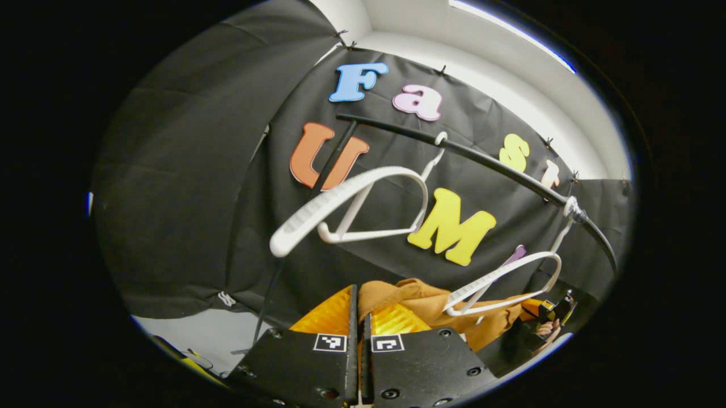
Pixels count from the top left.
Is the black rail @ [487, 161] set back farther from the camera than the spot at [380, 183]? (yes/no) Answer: no
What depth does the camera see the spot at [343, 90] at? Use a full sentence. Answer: The distance from the camera to the spot at [343, 90] is 69.7 cm.
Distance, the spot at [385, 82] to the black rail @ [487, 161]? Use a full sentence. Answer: Measured in 3D, the distance from the spot at [385, 82] to the black rail @ [487, 161] is 79.0 cm.
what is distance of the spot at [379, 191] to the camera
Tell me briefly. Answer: The depth of the spot at [379, 191] is 67.7 cm.
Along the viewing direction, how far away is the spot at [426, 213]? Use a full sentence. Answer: The camera's distance to the spot at [426, 213] comes out to 66.6 cm.
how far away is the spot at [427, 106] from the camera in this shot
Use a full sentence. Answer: Looking through the camera, the spot at [427, 106] is about 66.6 cm away.
